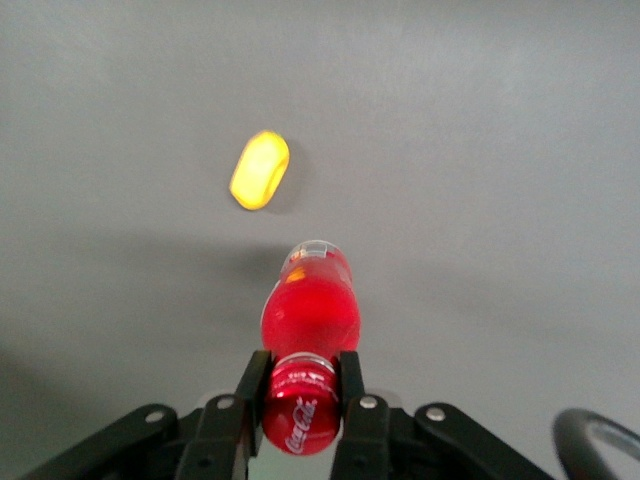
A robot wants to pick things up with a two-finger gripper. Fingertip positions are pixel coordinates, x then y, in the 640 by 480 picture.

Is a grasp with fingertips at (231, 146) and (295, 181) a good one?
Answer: Yes

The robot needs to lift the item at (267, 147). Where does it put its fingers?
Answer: [[234, 156], [288, 182]]

